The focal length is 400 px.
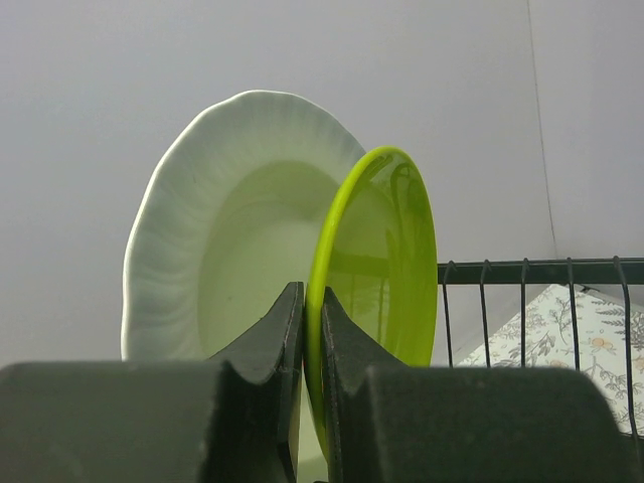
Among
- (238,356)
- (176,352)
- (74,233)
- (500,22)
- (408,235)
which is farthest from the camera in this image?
(500,22)

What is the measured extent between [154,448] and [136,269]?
10.2 centimetres

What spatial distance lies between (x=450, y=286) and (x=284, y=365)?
46.9cm

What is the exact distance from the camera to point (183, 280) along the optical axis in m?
0.141

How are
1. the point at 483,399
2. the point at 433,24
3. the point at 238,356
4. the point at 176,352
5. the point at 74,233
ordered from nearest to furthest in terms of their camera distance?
the point at 483,399 → the point at 238,356 → the point at 176,352 → the point at 74,233 → the point at 433,24

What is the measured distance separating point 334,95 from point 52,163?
0.781ft

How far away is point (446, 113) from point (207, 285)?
1.214ft

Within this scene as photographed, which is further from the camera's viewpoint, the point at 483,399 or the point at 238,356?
the point at 238,356

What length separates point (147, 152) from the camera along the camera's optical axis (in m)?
0.305

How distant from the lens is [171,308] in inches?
5.30

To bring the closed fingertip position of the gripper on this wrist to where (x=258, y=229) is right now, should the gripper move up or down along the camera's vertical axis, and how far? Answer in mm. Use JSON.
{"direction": "up", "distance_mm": 25}

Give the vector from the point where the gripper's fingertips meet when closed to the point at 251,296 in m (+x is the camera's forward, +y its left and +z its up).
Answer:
(0.035, 0.028, -0.006)

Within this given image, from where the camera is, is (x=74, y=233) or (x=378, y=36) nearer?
(x=74, y=233)

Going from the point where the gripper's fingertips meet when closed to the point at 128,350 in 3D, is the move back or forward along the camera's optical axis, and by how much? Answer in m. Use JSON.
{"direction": "back", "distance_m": 0.034}

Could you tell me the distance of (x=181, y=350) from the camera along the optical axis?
0.450 ft

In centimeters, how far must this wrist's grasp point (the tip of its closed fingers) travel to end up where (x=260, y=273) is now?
4.8

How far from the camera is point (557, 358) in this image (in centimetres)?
45.7

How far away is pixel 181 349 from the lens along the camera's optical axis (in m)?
0.137

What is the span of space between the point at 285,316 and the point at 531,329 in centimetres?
50.1

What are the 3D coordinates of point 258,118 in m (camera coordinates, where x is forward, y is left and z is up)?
(0.174, 0.025, 0.056)

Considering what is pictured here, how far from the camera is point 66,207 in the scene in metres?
0.289

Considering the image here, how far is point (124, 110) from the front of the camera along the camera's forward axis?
0.292m

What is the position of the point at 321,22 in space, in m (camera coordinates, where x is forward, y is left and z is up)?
(0.346, -0.007, 0.197)

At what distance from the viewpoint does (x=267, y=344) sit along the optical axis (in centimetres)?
8.8

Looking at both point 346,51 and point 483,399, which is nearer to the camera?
point 483,399

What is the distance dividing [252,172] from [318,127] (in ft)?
0.178

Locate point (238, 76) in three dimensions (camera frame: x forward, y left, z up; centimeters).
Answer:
(32.4, 6.2, 13.9)
